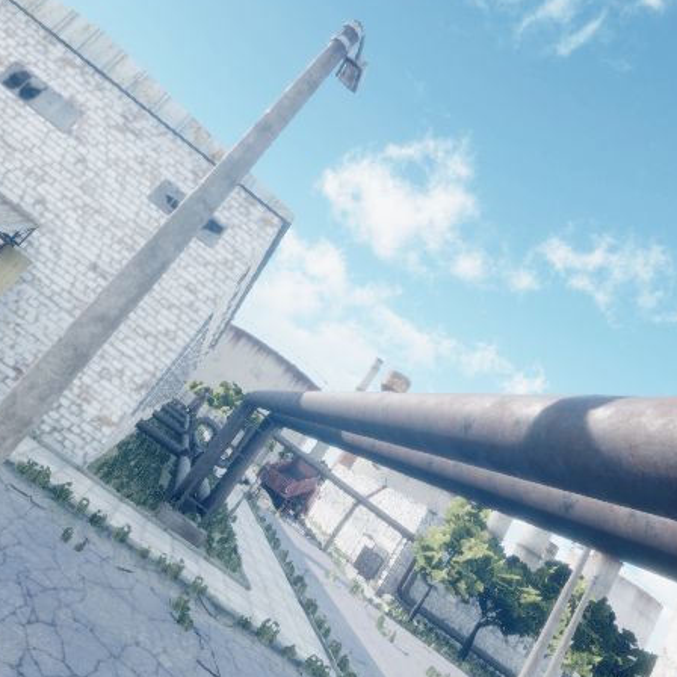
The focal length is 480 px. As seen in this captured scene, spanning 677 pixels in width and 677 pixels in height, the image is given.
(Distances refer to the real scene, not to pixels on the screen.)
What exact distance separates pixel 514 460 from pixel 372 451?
470 centimetres

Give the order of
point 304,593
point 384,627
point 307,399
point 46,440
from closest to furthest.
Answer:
1. point 307,399
2. point 46,440
3. point 304,593
4. point 384,627

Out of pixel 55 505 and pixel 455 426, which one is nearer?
pixel 455 426

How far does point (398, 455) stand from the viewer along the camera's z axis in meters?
6.86

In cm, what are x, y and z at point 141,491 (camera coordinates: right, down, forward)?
(-703, 539, 1686)

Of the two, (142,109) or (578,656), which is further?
(578,656)

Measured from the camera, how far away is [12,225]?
14351 mm

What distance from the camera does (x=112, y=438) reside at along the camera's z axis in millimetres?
17609

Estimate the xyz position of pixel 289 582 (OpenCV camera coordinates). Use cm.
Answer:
(-222, 1049, 2122)

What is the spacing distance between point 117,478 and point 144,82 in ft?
46.9

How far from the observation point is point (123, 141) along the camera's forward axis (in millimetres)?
16600

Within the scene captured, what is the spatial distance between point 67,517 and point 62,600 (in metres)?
3.56

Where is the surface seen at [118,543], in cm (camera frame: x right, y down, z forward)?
(-552, 508, 1190)

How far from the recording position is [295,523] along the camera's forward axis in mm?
45626

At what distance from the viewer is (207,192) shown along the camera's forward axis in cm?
532

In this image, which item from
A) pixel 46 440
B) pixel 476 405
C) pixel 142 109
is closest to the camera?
pixel 476 405

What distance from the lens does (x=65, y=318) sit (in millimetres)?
15487

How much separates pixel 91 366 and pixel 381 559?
115 feet

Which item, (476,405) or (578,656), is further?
(578,656)

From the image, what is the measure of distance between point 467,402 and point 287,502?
145ft

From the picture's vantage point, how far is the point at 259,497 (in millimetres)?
37189

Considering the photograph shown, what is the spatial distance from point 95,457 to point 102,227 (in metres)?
8.02

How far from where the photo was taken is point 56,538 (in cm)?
980
